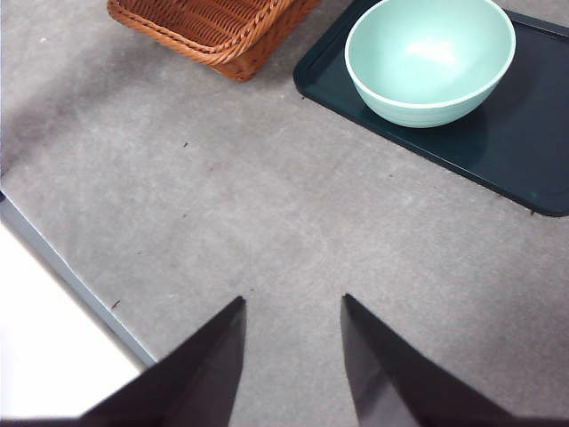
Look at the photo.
To center the gripper on the mint green bowl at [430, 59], go left or right? Answer: I'm going with right.
Q: lateral offset of the dark tray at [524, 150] from the end effector's fingertips. Answer: About 17.6 centimeters to the right, I think.
Is the wicker basket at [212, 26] positioned less than 30 centimeters from the arm's fingertips? Answer: no
in my own camera frame should I move up or down so I'm pointing straight at the mint green bowl Answer: Up in the wrist-cam view.
how far forward along the approach axis is the mint green bowl relative to the finger tips Answer: About 27.6 centimeters along the axis.
Robot self-check: advance 40 centimeters in gripper direction; still short of the dark tray? Answer: no
